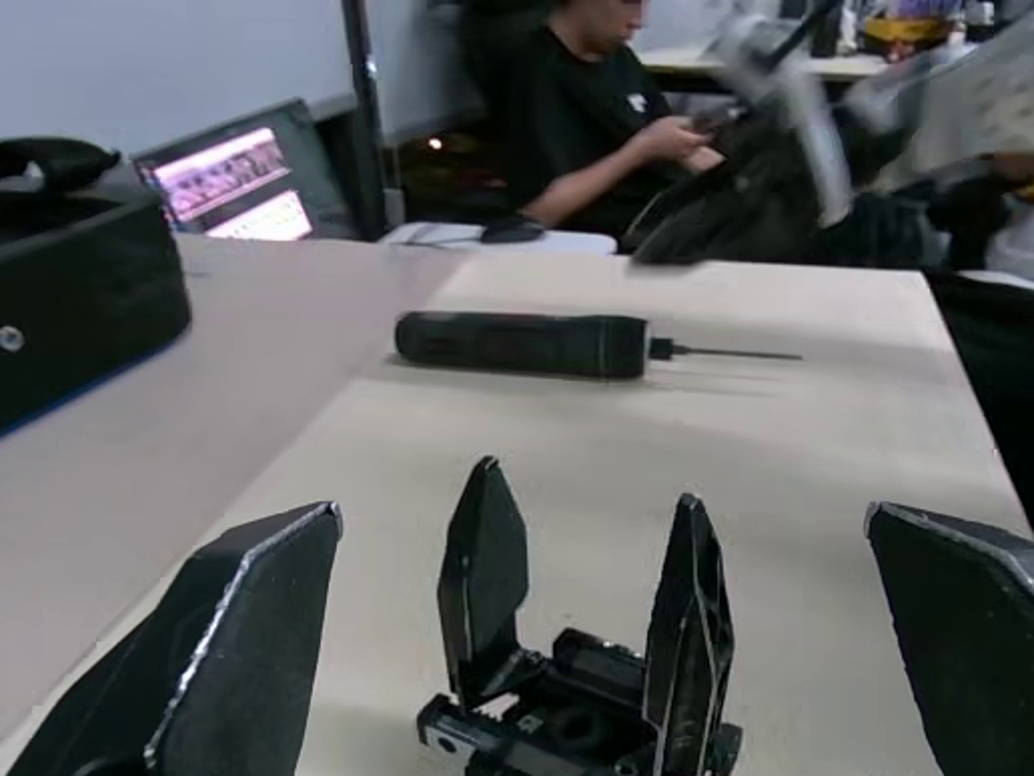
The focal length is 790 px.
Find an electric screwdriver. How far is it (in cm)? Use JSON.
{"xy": [596, 345], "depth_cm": 50.5}
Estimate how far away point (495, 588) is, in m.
0.202
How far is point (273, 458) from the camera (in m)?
0.460
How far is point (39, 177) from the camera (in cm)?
51.1
